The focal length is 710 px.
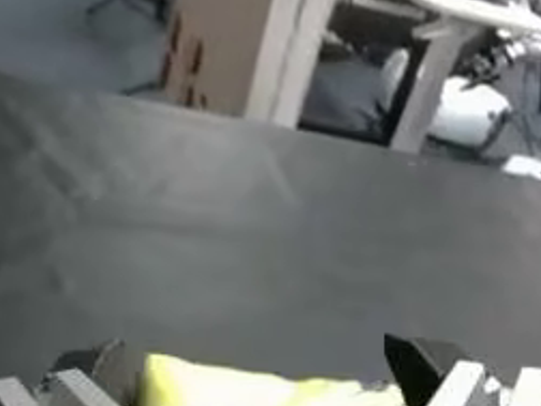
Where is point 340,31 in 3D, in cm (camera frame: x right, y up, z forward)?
(40.3, 100.6, 413.4)

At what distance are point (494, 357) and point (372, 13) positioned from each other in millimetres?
3844

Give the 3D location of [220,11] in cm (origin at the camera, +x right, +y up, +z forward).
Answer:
(-10.8, 40.4, 147.8)

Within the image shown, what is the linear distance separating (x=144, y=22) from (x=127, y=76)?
0.77 metres

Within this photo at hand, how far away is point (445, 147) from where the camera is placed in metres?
3.07

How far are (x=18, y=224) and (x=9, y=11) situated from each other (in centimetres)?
297.4

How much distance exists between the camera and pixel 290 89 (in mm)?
1301

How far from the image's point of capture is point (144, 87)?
8.798ft

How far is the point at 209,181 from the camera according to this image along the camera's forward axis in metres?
0.52

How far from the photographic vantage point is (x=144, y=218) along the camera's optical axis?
45.3cm

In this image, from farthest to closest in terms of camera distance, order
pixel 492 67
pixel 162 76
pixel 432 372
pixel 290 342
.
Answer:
1. pixel 492 67
2. pixel 162 76
3. pixel 290 342
4. pixel 432 372

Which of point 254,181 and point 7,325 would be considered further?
point 254,181

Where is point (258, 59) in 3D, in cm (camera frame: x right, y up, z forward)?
(-2.3, 25.7, 125.4)

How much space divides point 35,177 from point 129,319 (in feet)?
0.46

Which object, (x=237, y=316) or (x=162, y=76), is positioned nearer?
(x=237, y=316)

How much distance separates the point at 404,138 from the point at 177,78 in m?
0.58

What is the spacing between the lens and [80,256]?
15.79 inches

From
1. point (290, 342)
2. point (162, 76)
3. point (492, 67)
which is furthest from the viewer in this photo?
point (492, 67)

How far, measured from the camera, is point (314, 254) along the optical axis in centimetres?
47.5

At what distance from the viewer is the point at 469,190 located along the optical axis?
2.111 ft

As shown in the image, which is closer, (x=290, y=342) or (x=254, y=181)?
(x=290, y=342)

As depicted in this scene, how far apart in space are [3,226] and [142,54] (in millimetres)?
2801

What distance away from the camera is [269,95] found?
4.256 ft
